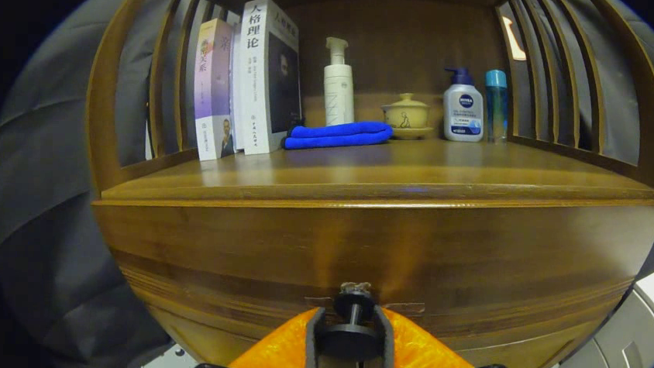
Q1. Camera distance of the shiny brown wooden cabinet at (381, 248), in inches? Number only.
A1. 4.8

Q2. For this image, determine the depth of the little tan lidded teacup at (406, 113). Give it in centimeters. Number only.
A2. 33.5

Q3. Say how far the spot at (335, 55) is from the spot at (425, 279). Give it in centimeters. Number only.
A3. 36.1

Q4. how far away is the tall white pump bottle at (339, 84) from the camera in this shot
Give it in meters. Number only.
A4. 0.337

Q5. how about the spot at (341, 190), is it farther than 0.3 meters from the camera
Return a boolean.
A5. false

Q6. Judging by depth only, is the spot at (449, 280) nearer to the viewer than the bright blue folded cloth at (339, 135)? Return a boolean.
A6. true

